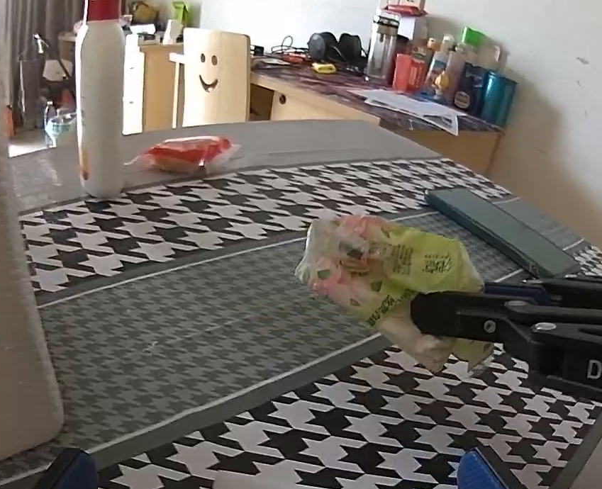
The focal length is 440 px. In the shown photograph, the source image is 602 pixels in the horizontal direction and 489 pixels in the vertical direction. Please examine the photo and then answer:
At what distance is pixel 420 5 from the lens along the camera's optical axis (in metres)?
1.25

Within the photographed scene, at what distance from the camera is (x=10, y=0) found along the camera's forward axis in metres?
2.42

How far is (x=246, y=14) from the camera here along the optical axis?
1.93 metres

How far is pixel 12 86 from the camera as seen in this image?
267.4cm

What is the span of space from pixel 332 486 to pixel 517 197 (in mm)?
496

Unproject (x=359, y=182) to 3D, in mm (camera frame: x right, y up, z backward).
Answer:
(59, 64, -443)

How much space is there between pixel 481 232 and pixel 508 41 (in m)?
1.01

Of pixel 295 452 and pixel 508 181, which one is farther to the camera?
pixel 508 181

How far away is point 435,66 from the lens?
117.8cm

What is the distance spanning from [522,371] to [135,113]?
1.89 metres

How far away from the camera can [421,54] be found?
3.945ft

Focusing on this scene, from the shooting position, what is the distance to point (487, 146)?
111.5cm

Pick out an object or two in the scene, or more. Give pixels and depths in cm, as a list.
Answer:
- green packet (380, 270): 18.5 cm

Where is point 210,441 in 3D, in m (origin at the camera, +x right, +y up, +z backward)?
(-0.037, -0.079, -0.162)

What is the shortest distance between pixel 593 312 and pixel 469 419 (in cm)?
9.7

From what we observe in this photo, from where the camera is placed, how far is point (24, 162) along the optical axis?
1.268 feet

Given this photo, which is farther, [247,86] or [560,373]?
[247,86]

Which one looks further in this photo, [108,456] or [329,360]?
[329,360]
